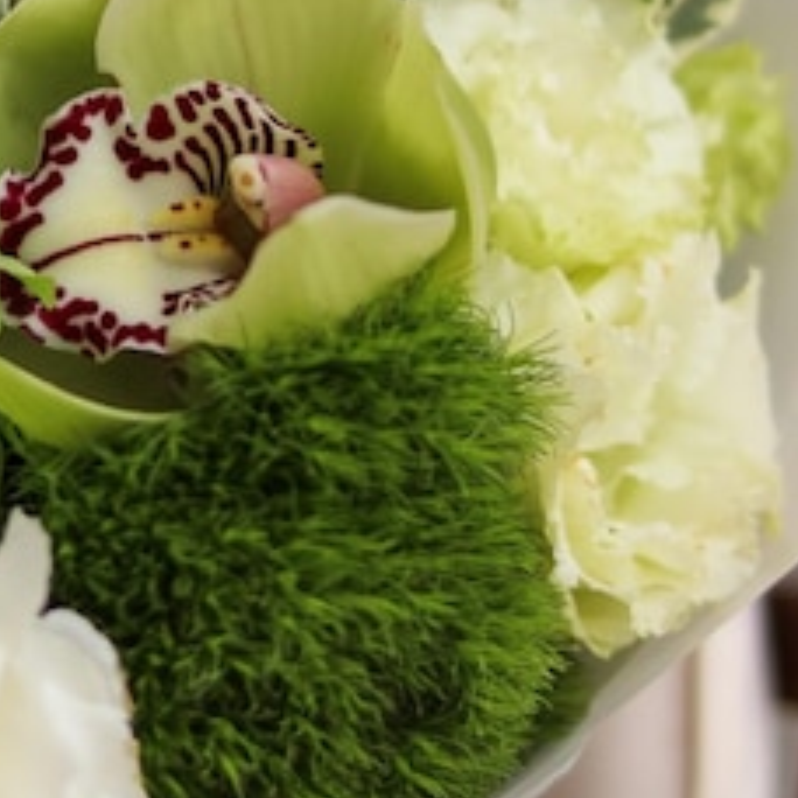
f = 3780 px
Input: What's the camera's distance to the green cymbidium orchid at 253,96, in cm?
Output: I'd say 44.2 cm.
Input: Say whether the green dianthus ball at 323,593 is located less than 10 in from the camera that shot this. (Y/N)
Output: N.
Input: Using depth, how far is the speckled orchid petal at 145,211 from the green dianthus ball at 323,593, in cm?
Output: Around 5.0 cm.
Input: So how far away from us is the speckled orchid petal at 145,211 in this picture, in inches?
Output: 17.4 in or so.
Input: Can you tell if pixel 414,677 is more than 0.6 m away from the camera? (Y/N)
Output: N.
